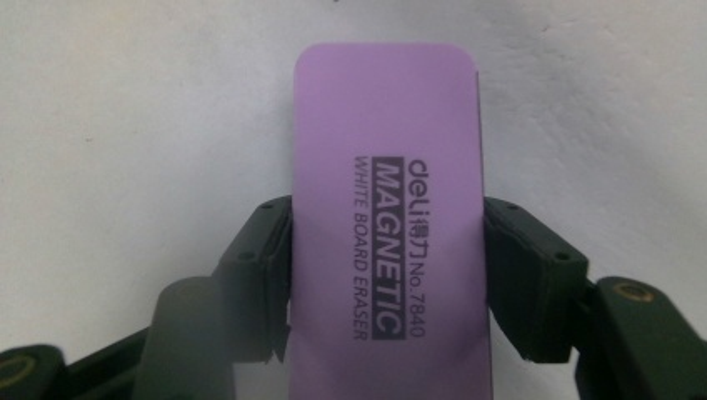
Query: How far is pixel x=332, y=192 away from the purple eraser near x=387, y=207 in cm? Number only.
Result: 1.3
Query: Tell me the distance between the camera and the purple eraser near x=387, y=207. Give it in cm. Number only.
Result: 8.1
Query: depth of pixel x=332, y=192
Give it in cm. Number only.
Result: 8.2
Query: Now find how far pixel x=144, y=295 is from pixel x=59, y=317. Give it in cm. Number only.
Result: 2.8
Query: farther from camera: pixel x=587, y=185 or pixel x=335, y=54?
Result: pixel x=587, y=185
